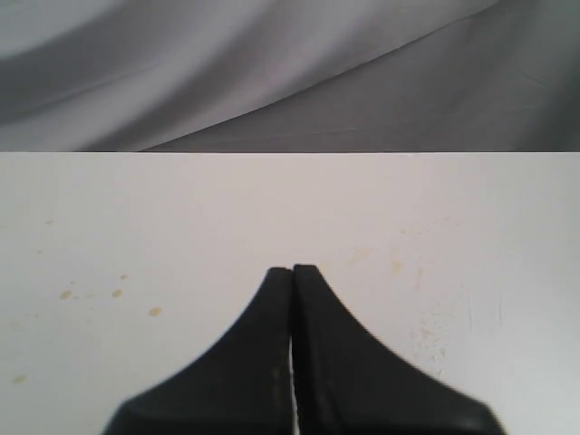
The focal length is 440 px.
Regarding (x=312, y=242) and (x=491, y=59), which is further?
(x=491, y=59)

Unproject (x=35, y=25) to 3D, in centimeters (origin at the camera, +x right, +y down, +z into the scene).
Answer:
(-57.9, -39.3, 103.3)

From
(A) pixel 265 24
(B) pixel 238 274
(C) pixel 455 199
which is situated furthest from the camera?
(A) pixel 265 24

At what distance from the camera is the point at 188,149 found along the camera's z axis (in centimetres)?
120.1

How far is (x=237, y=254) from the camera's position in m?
0.460

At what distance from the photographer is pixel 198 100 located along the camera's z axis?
112.9cm

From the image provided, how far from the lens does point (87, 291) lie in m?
0.414

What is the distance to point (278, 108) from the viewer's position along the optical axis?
3.775 ft

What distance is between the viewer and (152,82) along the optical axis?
3.618 ft

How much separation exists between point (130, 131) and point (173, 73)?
0.648 feet

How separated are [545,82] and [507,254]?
2.822 feet

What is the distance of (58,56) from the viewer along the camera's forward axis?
106.9cm

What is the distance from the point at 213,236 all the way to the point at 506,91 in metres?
0.964

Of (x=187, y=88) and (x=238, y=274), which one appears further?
(x=187, y=88)

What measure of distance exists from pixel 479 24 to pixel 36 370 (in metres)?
1.112

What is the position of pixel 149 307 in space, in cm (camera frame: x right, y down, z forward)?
(-12.2, 9.7, 39.4)

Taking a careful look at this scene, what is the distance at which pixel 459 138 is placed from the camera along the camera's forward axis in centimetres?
120.4

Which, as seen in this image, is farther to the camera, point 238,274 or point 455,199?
point 455,199

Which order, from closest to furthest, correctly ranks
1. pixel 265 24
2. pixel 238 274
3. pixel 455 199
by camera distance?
pixel 238 274 < pixel 455 199 < pixel 265 24

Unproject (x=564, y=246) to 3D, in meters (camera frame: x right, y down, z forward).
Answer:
(0.290, 0.052, 0.474)

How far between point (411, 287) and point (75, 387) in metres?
0.287

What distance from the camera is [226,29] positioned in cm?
104.7

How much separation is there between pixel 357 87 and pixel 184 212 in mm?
729
